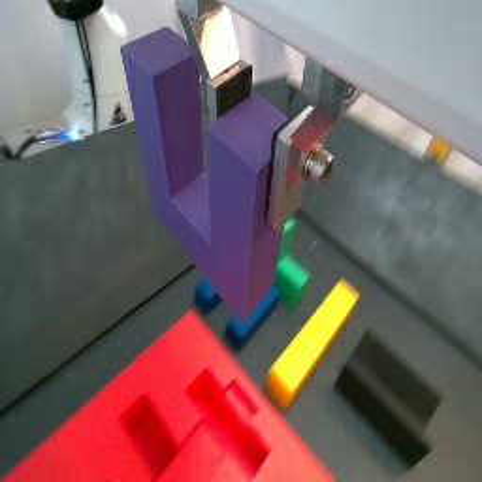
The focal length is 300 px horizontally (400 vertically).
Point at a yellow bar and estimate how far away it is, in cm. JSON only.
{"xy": [294, 368], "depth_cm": 40.4}
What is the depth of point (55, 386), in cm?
37.8
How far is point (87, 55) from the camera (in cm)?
54.8
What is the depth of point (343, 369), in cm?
41.5
